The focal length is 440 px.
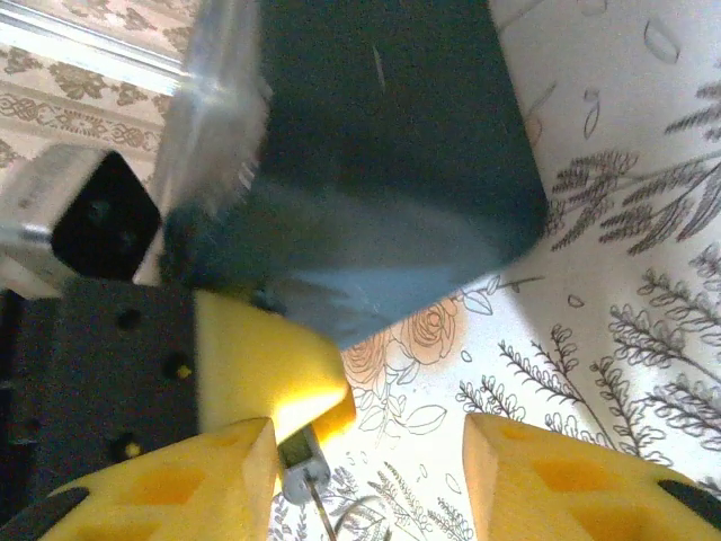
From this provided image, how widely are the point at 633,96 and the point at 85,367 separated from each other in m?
0.133

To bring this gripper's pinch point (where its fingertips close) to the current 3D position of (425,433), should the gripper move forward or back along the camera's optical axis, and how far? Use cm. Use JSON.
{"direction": "forward", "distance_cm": 4.7}

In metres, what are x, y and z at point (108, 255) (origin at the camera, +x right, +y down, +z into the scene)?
(-0.089, -0.005, 0.152)

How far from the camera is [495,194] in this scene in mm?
97

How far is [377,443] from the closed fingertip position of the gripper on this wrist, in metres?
0.073

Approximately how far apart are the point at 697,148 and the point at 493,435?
0.068 m

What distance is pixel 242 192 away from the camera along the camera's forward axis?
0.076 meters

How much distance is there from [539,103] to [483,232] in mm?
45

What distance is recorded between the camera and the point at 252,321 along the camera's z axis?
0.103 m

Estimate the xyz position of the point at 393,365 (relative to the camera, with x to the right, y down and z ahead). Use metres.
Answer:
(0.011, 0.035, 0.159)

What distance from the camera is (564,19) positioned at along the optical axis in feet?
0.378

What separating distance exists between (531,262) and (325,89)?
0.070 meters

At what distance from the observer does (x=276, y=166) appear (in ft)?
0.240

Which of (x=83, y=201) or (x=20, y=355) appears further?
(x=83, y=201)

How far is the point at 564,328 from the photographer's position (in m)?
0.104

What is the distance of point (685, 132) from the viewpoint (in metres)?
0.087

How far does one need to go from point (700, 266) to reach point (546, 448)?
0.150 ft

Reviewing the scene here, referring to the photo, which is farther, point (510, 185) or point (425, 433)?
point (425, 433)

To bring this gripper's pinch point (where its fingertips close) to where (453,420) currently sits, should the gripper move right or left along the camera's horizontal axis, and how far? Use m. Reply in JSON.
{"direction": "right", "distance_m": 0.026}

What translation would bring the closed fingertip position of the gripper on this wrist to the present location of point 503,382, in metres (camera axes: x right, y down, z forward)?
(0.036, -0.006, 0.024)

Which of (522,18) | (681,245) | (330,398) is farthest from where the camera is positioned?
(522,18)

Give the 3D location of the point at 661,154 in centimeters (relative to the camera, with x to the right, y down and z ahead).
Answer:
(6.2, -2.4, 9.1)

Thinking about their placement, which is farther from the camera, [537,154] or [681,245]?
[537,154]

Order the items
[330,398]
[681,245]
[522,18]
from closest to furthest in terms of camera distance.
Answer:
[681,245] < [330,398] < [522,18]

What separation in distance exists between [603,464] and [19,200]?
162mm

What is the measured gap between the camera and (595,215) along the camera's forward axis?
101mm

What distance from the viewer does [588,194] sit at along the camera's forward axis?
0.339ft
